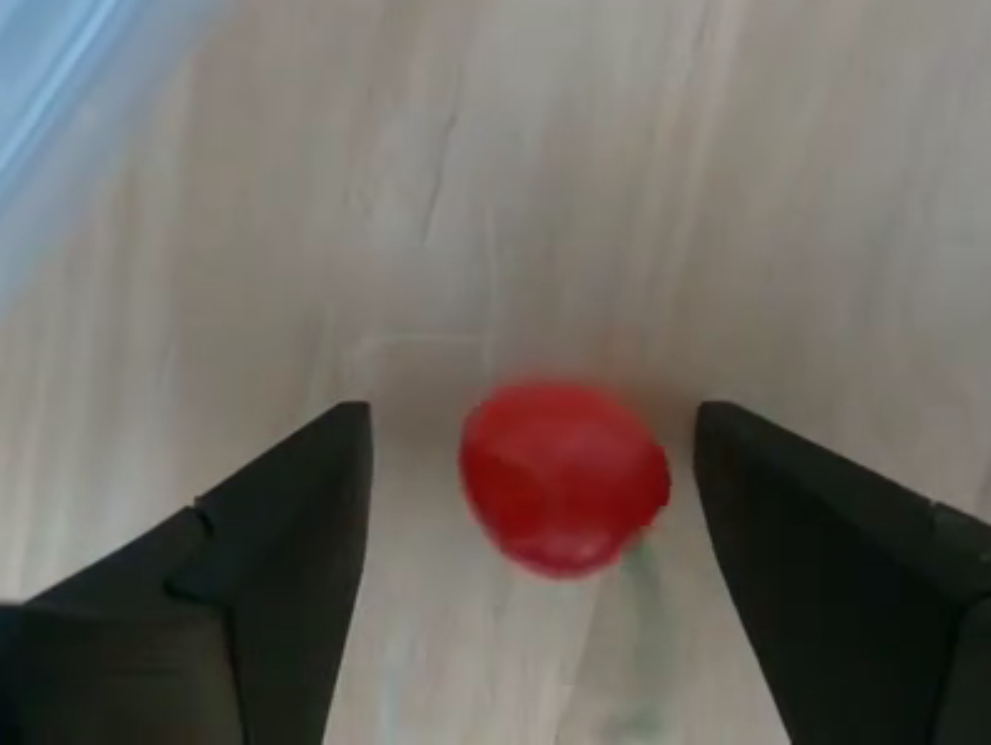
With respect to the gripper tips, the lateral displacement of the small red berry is 0.002 metres right.
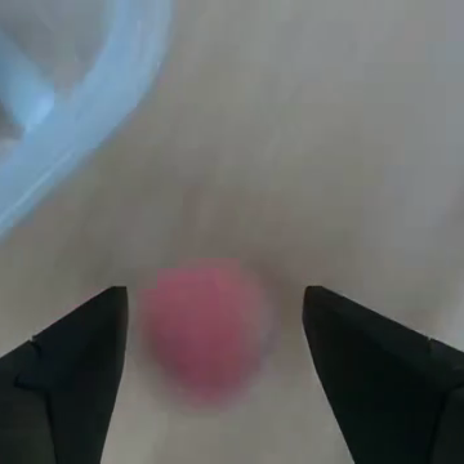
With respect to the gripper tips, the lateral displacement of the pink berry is 0.003 metres left.
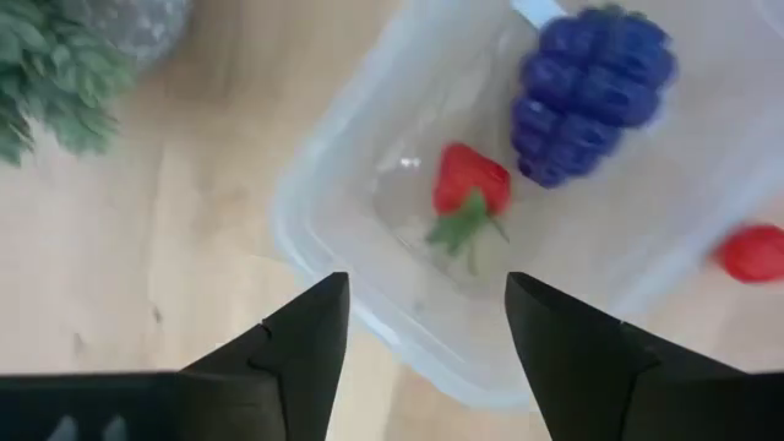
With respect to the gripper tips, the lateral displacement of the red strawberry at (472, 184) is 0.020 metres right.
